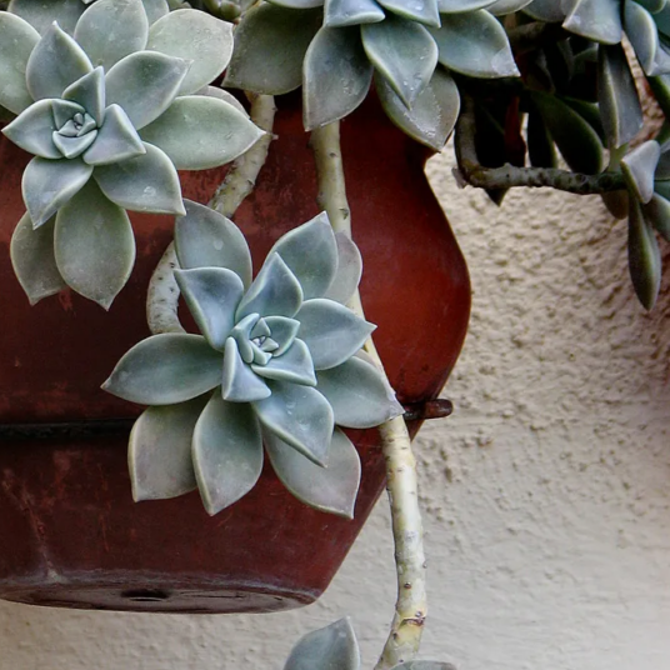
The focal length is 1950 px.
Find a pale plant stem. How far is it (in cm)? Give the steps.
Position in the image: (388, 438)
Edges: (330, 126), (414, 656)
Span in the image = √((414 − 330)² + (656 − 126)²) = 537 px
Physical span ≈ 18.0 cm
Depth = focal length × physical span ÷ span in the image = 1950 × 18.0 ÷ 537 = 65.4 cm
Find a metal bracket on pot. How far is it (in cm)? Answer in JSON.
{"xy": [83, 428], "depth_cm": 70.0}
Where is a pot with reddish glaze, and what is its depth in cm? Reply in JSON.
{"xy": [66, 348], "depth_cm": 69.7}
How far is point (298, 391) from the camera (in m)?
0.62
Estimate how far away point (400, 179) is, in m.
0.75
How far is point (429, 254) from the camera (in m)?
0.74
